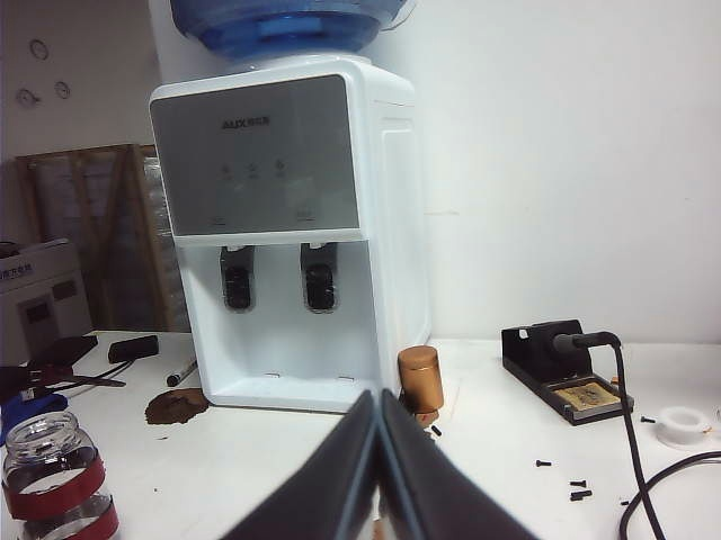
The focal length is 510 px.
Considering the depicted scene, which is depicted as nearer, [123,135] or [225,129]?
[225,129]

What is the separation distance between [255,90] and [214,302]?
0.870 feet

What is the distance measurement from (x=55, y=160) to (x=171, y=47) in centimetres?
201.7

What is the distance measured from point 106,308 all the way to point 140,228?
0.51 meters

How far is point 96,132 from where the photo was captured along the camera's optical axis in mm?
2879

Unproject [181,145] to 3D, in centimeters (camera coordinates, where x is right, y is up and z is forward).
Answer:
(-20.0, 13.3, 55.6)

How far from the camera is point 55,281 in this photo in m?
2.15

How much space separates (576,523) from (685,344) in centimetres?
40.0

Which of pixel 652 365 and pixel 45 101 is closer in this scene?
pixel 652 365

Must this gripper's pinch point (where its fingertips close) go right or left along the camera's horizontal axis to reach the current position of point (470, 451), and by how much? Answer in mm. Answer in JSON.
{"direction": "right", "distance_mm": 113}

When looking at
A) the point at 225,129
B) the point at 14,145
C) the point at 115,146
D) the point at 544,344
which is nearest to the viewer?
the point at 225,129

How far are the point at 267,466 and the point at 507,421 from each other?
260 millimetres

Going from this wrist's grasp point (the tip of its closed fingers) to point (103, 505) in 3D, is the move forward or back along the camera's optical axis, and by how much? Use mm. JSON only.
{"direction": "forward", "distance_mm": 298}

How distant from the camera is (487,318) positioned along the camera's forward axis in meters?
0.79

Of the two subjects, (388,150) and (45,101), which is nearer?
(388,150)

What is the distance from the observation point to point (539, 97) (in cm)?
68.5

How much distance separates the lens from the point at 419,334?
715 mm

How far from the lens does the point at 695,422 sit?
501 millimetres

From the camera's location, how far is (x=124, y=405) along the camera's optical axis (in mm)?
685

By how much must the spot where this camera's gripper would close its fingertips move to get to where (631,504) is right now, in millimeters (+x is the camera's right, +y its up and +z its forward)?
(226, -157, 327)

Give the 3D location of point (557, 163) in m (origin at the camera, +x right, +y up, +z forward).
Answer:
(0.259, 0.143, 0.700)

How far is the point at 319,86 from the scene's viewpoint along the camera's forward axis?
0.49 m

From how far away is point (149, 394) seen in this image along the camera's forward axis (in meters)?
0.71

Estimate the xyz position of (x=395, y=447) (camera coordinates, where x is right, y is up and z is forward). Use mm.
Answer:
(4, -28, 79)

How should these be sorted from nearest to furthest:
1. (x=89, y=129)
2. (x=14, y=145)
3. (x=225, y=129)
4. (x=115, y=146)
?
1. (x=225, y=129)
2. (x=115, y=146)
3. (x=14, y=145)
4. (x=89, y=129)

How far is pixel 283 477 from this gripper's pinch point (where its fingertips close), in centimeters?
44.8

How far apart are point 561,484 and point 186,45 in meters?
0.72
